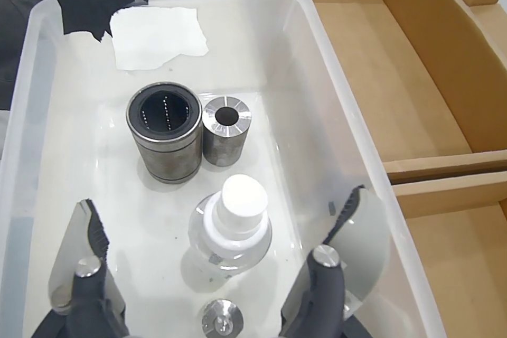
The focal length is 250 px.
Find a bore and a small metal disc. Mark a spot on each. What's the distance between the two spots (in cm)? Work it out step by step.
Bore: at (227, 115), depth ≈ 19.9 cm
Small metal disc: at (221, 321), depth ≈ 18.1 cm
Difference across the image ≈ 15.4 cm
Depth difference = 19.9 - 18.1 = 1.8 cm
Straight-line distance = √(difference across the image² + depth difference²) = √(15.4² + 1.8²) = 15.5 cm
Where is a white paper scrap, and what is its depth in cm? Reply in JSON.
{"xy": [159, 35], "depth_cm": 19.8}
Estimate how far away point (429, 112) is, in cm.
26.5
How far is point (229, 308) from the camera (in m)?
0.185
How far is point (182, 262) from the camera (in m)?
0.204
